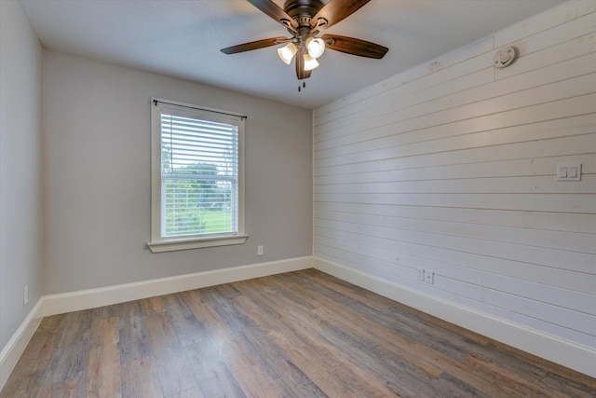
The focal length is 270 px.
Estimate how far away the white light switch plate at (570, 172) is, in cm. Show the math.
Opposite edges: (556, 172), (581, 172)
Actual size ~ 16.4 cm
Size in pixels = 581 - 556 = 25 px
Distance from the camera = focal length * actual size / size in pixels = 270 * 16.4 / 25 = 177.1 cm
